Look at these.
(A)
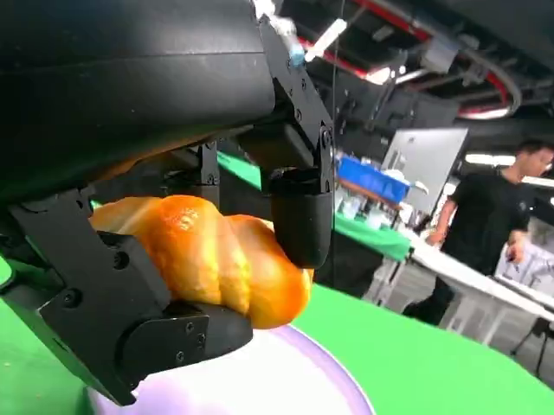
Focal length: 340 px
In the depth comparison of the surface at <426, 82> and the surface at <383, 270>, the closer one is the surface at <383, 270>.
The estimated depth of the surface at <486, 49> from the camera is 4.57m.
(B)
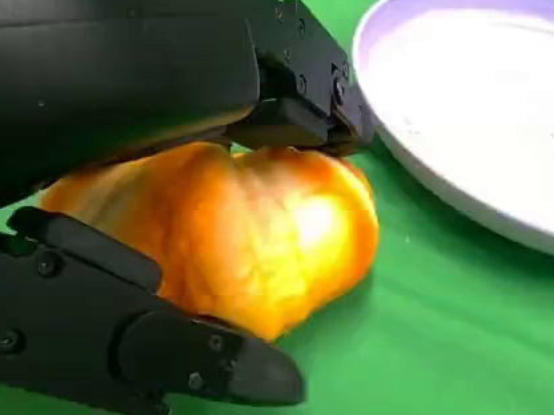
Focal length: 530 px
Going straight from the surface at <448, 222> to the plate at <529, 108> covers 0.09m.
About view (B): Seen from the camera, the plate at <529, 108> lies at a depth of 0.24m.
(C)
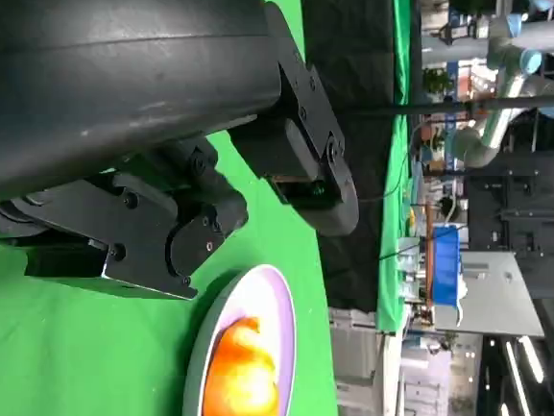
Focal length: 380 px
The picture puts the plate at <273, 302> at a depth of 0.40m.
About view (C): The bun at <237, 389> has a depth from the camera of 0.26m.
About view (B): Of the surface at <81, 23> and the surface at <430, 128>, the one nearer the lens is the surface at <81, 23>.
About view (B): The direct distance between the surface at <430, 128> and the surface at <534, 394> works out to 0.12m.
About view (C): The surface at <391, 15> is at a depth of 0.82m.
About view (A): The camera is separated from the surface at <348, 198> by 1.06m.
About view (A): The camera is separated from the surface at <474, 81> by 4.93m.
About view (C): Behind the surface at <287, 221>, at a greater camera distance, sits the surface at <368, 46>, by 0.37m.
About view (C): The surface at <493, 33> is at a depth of 1.36m.
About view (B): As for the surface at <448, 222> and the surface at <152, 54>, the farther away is the surface at <448, 222>.
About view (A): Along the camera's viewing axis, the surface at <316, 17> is 5.26m out.
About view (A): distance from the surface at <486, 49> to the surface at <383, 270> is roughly 4.89m
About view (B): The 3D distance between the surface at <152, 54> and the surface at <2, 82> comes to 0.02m.
